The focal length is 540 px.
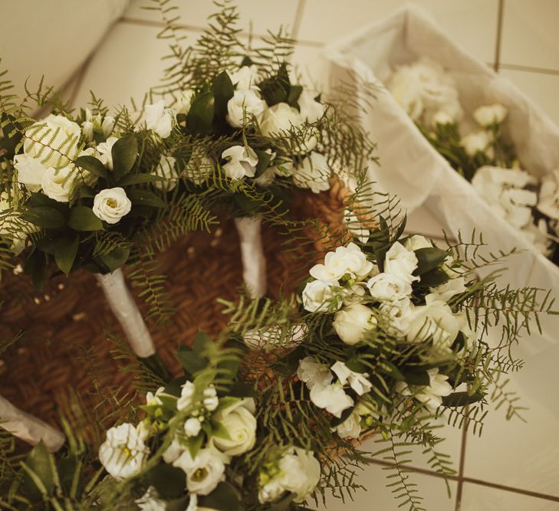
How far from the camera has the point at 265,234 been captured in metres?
0.92

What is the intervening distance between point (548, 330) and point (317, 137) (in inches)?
17.9

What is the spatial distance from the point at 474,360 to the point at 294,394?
7.5 inches

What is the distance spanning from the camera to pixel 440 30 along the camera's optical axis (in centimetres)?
103

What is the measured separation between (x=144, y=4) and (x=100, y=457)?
116 cm

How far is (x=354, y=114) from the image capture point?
3.23 ft

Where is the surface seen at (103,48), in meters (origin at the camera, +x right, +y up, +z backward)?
(-0.40, 0.47, -1.24)

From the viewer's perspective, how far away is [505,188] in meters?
0.93

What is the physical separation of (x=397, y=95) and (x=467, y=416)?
0.69 m

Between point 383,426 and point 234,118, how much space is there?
1.27 feet

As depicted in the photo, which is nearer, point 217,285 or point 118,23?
point 217,285

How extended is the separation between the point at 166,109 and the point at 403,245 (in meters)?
0.33

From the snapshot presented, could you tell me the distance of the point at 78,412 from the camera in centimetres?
48

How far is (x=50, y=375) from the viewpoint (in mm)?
833

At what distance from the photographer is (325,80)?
116cm

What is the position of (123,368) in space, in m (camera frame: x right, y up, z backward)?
(-0.16, -0.12, -0.56)

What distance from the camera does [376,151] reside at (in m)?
1.01

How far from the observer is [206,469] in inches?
18.7

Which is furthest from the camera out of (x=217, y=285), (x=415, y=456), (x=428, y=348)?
(x=217, y=285)

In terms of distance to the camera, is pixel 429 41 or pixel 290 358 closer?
pixel 290 358

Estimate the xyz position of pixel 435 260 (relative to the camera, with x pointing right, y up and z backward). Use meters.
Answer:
(0.16, -0.01, -0.55)

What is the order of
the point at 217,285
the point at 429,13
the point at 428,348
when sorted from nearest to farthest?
the point at 428,348
the point at 217,285
the point at 429,13

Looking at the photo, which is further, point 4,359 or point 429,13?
point 429,13
